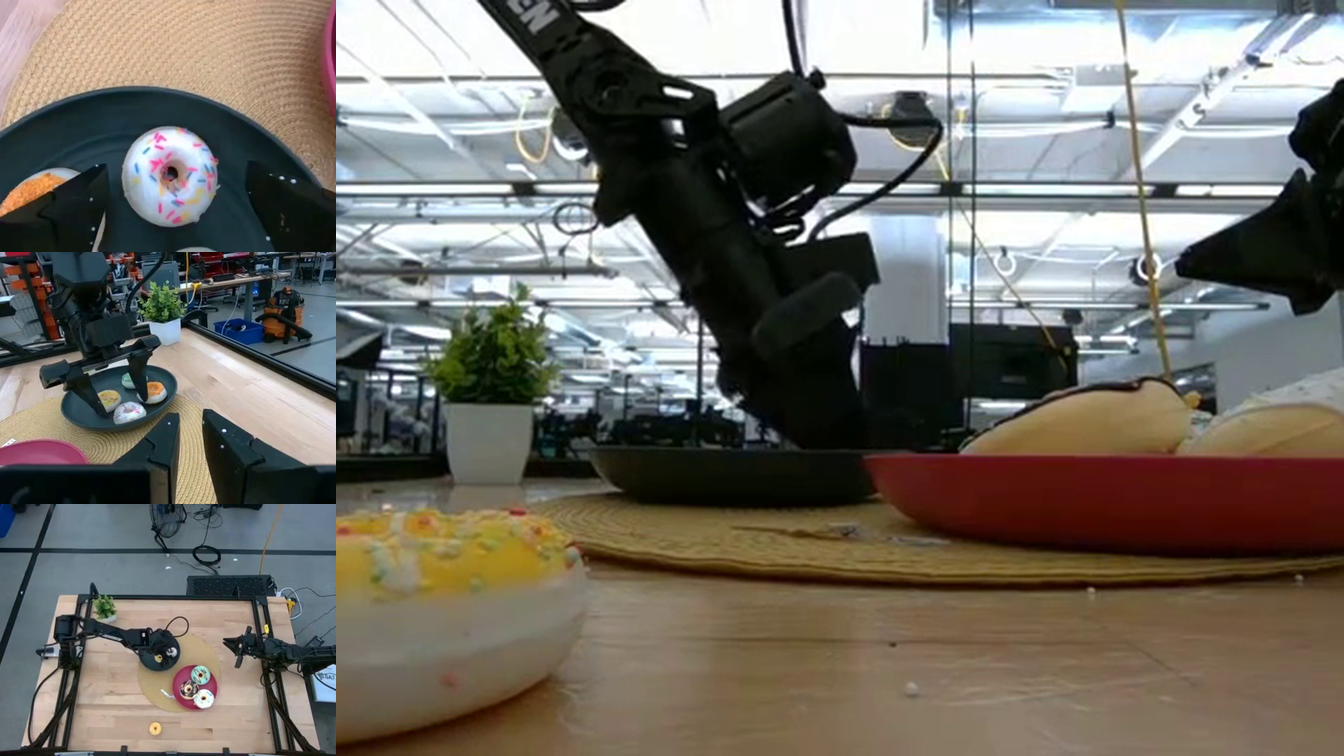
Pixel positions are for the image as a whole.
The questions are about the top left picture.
dist the pale pink sprinkled donut at <169, 174> to the point at <72, 195> in inches?
=> Approximately 2.3 in.
What's the 3D distance the point at <151, 35> to the point at <279, 197> in inches?
=> Approximately 5.0 in.
distance from camera to the point at <279, 197> in inches?
=> Approximately 3.2 in.
Which of these two is further from the camera: the pale pink sprinkled donut at <169, 174>, the point at <182, 25>?
=> The point at <182, 25>.
Quick one: the point at <72, 195> nearer the lens than the point at <325, 50>? Yes or no?
=> Yes.
How far away from the viewer does the point at <255, 168> sit in inches?
=> Approximately 3.9 in.
